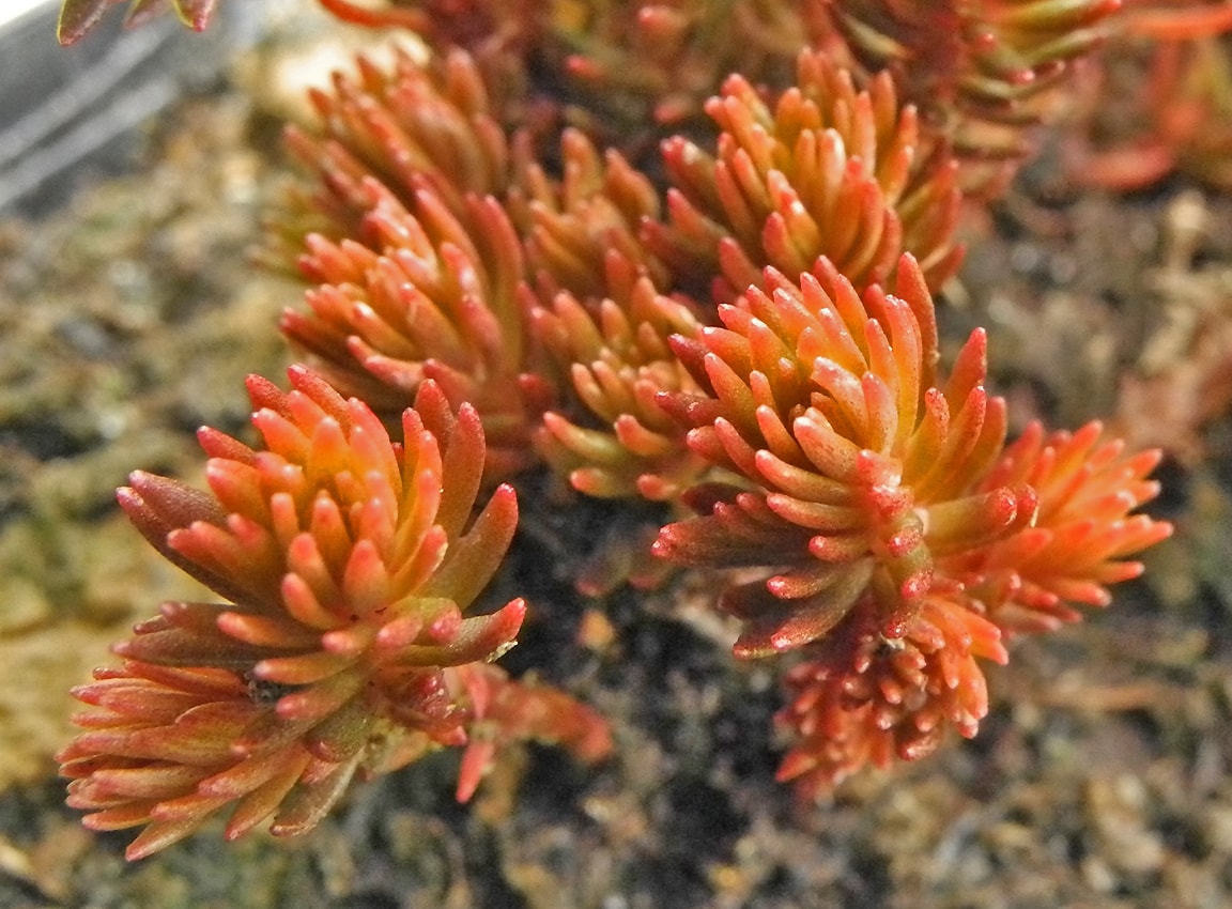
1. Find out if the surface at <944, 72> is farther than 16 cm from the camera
No
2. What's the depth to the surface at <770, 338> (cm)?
9.3 cm
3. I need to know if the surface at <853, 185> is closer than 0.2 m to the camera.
Yes
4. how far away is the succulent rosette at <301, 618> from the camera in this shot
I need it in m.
0.090 m
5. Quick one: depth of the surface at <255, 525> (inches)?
3.5 in
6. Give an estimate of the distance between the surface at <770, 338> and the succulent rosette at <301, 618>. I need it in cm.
2.9 cm
